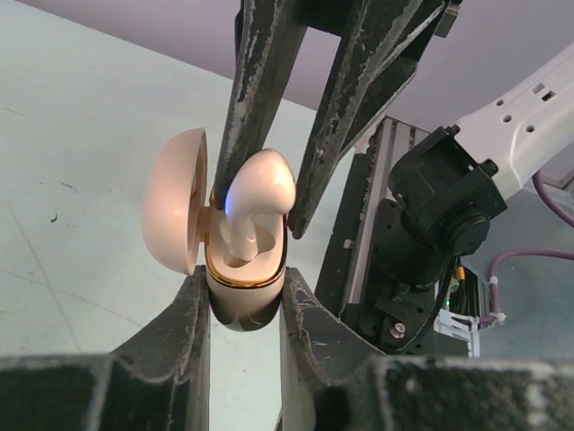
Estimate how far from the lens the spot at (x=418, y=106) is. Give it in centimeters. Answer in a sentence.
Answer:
Its depth is about 67.9 centimetres.
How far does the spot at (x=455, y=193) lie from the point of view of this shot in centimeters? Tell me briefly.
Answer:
Estimated at 34.8 centimetres.
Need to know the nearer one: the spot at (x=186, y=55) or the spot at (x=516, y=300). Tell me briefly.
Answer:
Going with the spot at (x=516, y=300).
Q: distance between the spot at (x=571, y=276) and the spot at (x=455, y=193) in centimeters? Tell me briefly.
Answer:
About 29.2 centimetres.
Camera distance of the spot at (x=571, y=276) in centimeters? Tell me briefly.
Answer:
Depth: 53.6 centimetres.
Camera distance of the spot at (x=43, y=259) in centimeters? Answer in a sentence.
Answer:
It's about 36.3 centimetres away.
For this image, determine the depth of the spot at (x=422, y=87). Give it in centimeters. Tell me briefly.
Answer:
66.1 centimetres or so.
